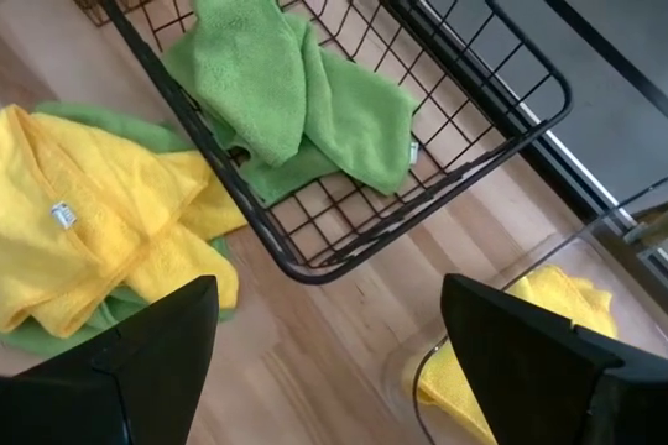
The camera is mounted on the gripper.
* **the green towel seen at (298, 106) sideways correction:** 0.008 metres to the left
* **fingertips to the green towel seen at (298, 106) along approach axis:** 0.240 metres
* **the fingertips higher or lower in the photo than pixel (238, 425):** higher
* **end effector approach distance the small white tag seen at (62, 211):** 0.156 metres
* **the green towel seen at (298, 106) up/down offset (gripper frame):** 0.031 metres up
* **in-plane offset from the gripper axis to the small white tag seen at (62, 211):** 0.166 metres to the left, 0.030 metres down
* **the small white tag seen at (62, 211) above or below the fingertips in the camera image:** above
